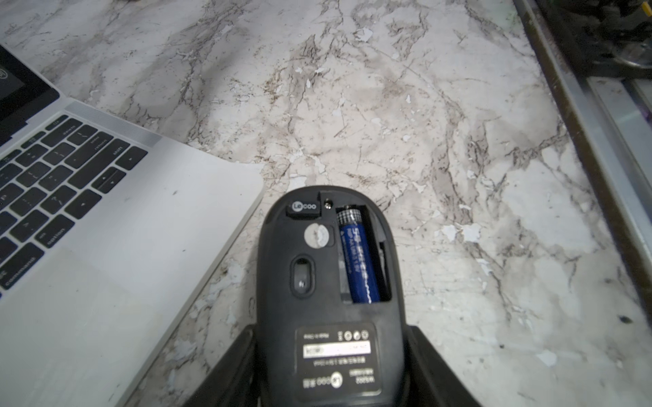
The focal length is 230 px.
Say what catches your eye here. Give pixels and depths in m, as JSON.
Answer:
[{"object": "wireless mouse receiver", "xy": [304, 208], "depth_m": 0.096}, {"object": "blue battery", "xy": [358, 260], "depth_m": 0.088}, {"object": "black mouse", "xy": [328, 267], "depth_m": 0.086}]

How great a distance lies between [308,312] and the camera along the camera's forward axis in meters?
0.08

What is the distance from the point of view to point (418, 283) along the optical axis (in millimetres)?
117

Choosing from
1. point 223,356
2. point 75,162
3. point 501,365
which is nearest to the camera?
point 223,356

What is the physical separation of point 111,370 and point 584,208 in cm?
25.5

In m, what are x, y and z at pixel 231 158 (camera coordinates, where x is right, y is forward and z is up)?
(-0.070, 0.164, 0.033)

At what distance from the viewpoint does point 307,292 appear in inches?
3.16

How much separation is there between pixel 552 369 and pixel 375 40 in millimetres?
261

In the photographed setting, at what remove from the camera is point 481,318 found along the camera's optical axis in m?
0.11

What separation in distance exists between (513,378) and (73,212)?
0.814 ft

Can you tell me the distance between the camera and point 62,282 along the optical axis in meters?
0.12

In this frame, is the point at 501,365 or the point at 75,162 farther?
the point at 75,162

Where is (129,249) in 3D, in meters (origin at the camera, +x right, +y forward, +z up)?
(-0.111, 0.127, -0.022)

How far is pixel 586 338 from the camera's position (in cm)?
10.2

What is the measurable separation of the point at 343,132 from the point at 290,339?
13.5 cm

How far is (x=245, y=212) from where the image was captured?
0.14 metres

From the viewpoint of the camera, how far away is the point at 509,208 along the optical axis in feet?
0.44

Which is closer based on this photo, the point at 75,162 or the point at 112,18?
the point at 75,162
